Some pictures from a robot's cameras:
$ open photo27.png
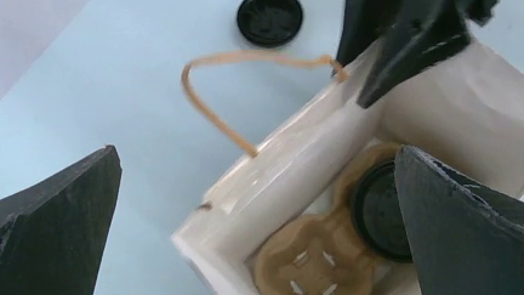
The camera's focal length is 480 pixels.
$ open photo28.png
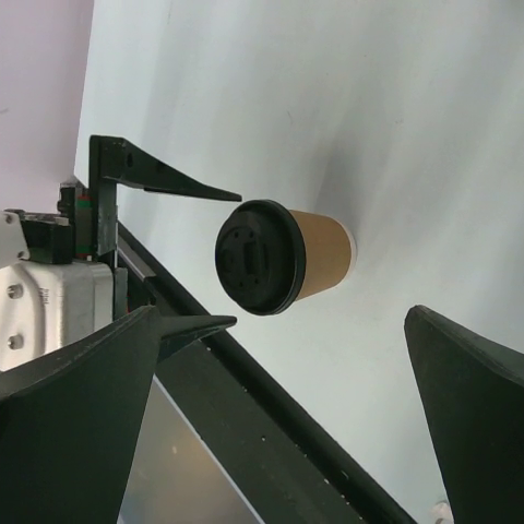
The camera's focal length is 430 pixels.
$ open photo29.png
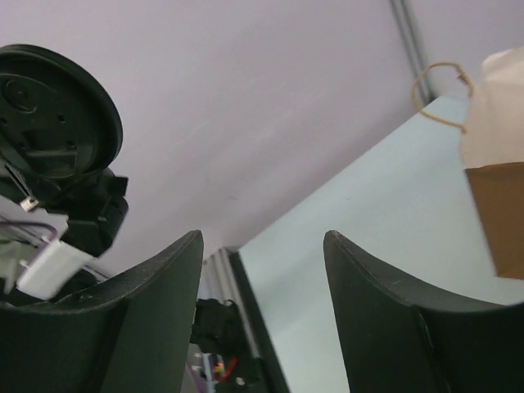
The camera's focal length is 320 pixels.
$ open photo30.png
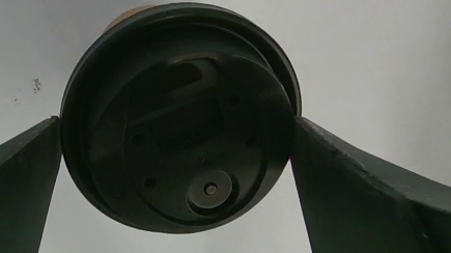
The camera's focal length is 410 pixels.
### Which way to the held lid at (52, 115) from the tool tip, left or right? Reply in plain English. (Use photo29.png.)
Easy: left.

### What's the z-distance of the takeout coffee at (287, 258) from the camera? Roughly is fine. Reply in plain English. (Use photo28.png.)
The camera is 298 mm from the takeout coffee at (287, 258).

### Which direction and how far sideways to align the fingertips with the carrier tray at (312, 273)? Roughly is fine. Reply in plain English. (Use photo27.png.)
56 mm to the right to line up with the carrier tray at (312, 273).

